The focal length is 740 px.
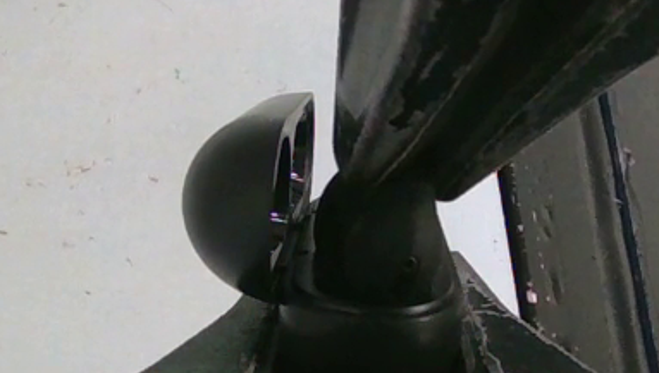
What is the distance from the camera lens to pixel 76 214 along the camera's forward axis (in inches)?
12.27

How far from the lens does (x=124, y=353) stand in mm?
304

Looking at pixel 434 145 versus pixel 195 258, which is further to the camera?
pixel 195 258

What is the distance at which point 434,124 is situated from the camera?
80 millimetres

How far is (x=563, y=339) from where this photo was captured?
0.341 meters

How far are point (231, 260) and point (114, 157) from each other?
23.8 cm

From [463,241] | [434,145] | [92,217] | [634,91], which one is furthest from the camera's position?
[634,91]

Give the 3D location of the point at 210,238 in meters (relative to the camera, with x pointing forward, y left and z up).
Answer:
(0.096, 0.015, -0.006)

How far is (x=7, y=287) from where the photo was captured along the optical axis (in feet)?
0.985

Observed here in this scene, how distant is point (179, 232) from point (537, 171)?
0.171 metres

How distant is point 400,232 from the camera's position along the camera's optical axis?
0.094 meters

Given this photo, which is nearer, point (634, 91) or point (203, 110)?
point (203, 110)

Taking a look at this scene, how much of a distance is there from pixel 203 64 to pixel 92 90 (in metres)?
0.049

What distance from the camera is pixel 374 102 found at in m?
0.079

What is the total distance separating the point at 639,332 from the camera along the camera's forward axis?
0.348 metres

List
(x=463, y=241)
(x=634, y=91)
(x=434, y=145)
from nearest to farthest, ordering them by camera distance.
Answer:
(x=434, y=145) < (x=463, y=241) < (x=634, y=91)

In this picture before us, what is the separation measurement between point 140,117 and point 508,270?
7.10 inches

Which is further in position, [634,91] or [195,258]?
[634,91]

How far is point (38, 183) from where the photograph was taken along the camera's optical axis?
31.1 centimetres

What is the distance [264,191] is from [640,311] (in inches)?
12.15

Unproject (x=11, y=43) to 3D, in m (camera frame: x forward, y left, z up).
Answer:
(0.321, 0.134, 0.061)

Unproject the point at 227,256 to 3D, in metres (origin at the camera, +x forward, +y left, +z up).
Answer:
(0.095, 0.013, -0.009)
